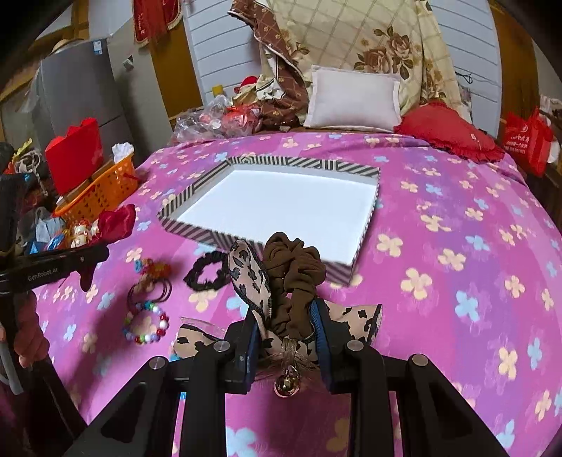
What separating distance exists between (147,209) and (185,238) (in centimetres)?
19.4

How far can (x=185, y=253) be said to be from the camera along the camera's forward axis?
0.989 feet

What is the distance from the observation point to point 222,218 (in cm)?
34.7

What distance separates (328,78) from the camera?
751 millimetres

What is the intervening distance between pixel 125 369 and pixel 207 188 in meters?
0.37

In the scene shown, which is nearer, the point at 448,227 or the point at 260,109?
the point at 448,227

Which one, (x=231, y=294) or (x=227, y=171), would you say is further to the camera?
(x=227, y=171)

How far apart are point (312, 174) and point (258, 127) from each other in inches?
24.95

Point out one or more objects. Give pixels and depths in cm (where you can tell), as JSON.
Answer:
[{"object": "multicoloured bead bracelet", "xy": [145, 324]}, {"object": "leopard-print bow", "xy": [251, 277], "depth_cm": 12.5}, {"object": "black scrunchie", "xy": [207, 270], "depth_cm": 26.9}, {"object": "brown scrunchie", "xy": [293, 277], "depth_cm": 12.5}]

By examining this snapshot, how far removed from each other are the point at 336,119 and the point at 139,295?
34.66 inches

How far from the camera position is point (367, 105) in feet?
2.26

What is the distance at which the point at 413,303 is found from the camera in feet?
0.63

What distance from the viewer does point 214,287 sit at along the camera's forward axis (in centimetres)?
24.4

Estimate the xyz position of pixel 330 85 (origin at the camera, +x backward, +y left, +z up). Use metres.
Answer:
(-0.748, -0.212, 0.731)

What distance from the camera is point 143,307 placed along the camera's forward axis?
23.7cm

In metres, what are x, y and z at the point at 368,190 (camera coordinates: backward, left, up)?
(-0.343, -0.148, 0.102)

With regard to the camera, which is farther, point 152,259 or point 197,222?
point 197,222

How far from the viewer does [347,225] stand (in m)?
0.29
